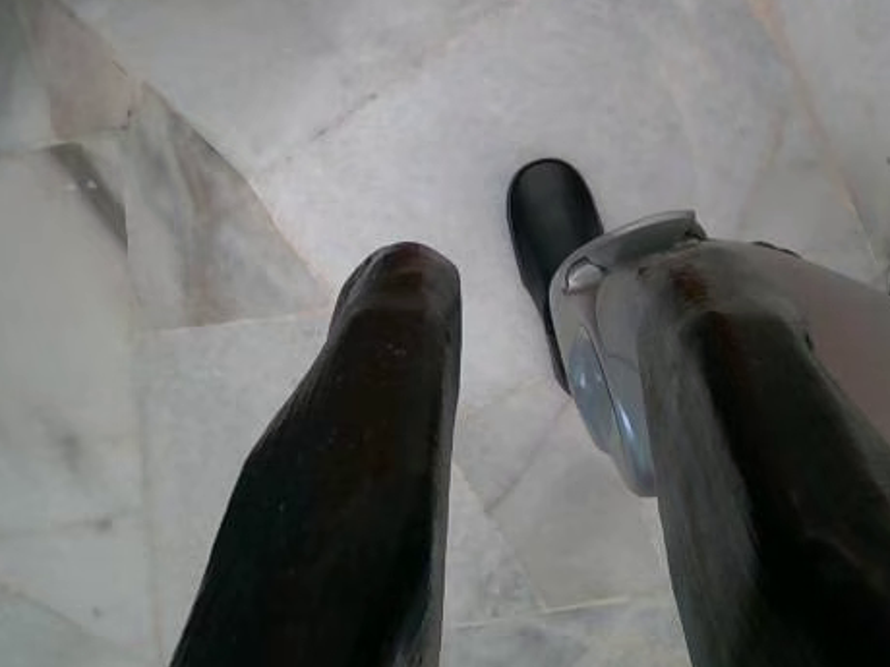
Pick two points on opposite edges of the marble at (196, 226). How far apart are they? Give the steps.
Physical span ≈ 12.6 cm
Edge pixels: (131, 276), (249, 188)
Apparent span = √((249 − 131)² + (276 − 188)²) = 147 px
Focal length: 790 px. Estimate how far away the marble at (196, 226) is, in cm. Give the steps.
Depth = focal length × physical span ÷ apparent span = 790 × 12.6 ÷ 147 = 67.7 cm
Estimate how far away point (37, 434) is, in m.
0.673
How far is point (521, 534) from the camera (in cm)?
65.7
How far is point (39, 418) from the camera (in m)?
0.672
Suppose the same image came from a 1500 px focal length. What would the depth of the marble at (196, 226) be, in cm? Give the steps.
Depth = focal length × physical span ÷ apparent span = 1500 × 12.6 ÷ 147 = 128.6 cm
